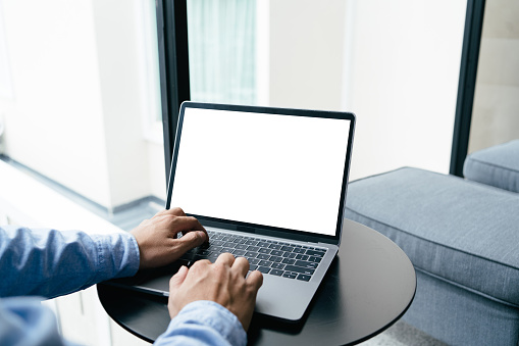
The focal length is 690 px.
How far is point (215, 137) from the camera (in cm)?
115.5
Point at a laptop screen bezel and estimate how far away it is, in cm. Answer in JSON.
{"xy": [253, 226], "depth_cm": 112.9}
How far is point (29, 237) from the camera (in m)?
0.960
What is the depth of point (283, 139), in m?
1.118
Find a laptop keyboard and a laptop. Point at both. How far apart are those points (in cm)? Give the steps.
Laptop keyboard: at (261, 254), depth ≈ 105.4 cm
Laptop: at (262, 196), depth ≈ 112.9 cm
Gap in the image plane ≈ 8.6 cm
Depth gap = 112.9 - 105.4 = 7.5 cm
Straight-line distance = √(gap in the image plane² + depth gap²) = √(8.6² + 7.5²) = 11.4 cm
